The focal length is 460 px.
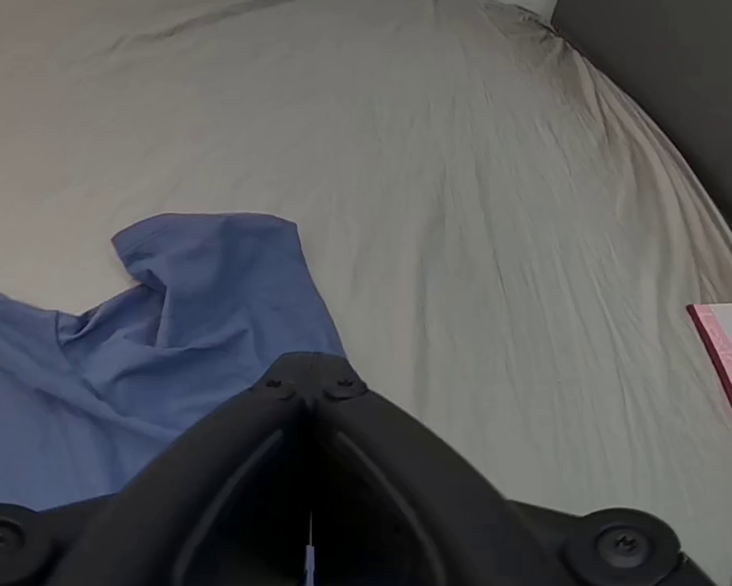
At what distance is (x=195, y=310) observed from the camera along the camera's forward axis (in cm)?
31.2

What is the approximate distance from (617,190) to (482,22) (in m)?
0.563

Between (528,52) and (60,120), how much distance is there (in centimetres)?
88.3

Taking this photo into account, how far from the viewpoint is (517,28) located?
93.1 centimetres

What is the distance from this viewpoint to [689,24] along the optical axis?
624 mm

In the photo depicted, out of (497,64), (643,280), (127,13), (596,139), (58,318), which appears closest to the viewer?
(58,318)

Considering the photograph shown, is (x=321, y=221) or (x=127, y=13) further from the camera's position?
(x=127, y=13)

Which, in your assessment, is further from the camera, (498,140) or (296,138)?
(498,140)

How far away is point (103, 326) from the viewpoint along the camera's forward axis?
288 mm

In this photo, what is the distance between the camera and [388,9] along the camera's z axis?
78.4cm

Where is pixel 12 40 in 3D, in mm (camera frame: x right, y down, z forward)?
(-492, -317, 427)

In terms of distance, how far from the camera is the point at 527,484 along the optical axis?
0.317 meters

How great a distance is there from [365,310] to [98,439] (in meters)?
0.217

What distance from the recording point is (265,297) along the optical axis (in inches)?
13.35

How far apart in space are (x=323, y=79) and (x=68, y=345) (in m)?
0.451

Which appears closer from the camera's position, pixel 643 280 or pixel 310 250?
pixel 310 250

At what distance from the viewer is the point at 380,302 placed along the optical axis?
0.374 m

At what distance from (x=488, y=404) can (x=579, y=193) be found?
1.132ft

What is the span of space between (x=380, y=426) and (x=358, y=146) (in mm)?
437

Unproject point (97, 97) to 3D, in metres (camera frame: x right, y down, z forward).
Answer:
(-0.301, -0.204, 0.413)

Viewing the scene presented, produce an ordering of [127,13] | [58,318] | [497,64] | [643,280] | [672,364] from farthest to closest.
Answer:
[497,64]
[127,13]
[643,280]
[672,364]
[58,318]

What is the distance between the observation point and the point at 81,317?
0.937 feet

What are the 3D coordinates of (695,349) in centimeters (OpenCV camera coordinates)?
(37.0, 8.9, 43.9)
